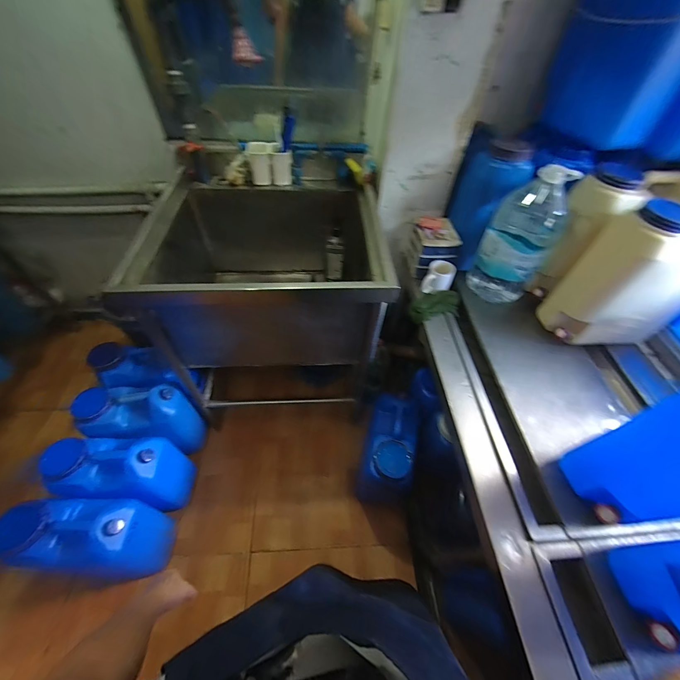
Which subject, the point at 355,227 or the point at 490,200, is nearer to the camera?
the point at 490,200

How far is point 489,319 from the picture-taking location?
114.4 centimetres

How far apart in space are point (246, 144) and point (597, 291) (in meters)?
1.25

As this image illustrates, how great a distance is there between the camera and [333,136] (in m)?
1.12

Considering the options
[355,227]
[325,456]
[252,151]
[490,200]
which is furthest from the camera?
[325,456]

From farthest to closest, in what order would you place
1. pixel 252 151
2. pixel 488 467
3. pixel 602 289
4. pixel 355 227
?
pixel 355 227, pixel 252 151, pixel 602 289, pixel 488 467

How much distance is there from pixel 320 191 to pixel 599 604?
140.4 cm

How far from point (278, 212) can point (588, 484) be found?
134.5cm

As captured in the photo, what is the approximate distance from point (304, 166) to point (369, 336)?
697 mm

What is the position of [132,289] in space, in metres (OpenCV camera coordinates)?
(-0.530, -0.130, 0.789)

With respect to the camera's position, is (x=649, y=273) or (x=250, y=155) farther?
(x=250, y=155)

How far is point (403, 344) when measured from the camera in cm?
163.2

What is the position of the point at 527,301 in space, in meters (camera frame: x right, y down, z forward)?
(0.711, -0.147, 1.172)

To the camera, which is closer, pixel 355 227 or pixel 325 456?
pixel 355 227

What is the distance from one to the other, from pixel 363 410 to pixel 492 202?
96.3 centimetres

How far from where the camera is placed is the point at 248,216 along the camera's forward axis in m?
1.29

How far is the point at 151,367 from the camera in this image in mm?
1195

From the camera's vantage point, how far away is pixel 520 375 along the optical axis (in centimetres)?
96.2

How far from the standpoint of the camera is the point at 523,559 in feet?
2.16

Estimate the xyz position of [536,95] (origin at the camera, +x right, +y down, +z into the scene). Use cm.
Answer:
(64.9, -80.7, 102.0)

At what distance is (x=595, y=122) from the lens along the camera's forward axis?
91.2cm

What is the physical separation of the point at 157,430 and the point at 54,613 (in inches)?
29.89

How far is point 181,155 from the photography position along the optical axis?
114.7 centimetres
